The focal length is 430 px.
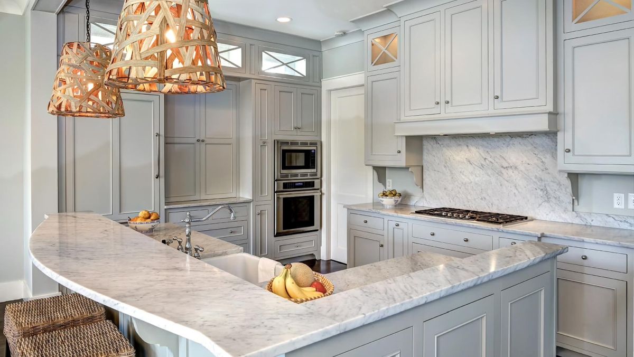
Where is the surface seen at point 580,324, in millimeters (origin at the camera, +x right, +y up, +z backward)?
(1724, -956, -2805)

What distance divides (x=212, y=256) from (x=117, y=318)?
0.57 metres

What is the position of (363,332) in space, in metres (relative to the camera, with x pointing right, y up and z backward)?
(0.12, -0.40, -1.11)

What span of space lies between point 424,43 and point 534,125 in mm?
1269

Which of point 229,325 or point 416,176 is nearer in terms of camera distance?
point 229,325

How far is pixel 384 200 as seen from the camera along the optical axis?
428 centimetres

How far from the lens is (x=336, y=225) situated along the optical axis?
17.6ft

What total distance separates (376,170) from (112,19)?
9.76 feet

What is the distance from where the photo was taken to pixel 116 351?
1689 mm

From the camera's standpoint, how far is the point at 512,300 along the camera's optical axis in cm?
170

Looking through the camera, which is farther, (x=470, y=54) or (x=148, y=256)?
(x=470, y=54)

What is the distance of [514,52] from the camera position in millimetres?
3199

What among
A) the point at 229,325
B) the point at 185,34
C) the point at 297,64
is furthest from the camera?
the point at 297,64

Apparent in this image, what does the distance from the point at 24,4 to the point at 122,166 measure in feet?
5.26

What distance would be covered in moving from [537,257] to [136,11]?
1.74 m

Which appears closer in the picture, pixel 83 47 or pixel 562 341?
pixel 83 47

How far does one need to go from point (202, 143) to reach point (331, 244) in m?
2.03

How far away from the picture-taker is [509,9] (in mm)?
3217

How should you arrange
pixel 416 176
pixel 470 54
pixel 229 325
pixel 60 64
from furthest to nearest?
pixel 416 176
pixel 470 54
pixel 60 64
pixel 229 325

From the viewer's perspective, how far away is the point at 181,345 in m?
1.40

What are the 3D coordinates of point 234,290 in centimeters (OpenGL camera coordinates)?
(-22, -30, -116)

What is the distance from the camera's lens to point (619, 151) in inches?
107

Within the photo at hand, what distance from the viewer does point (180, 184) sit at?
15.3 ft
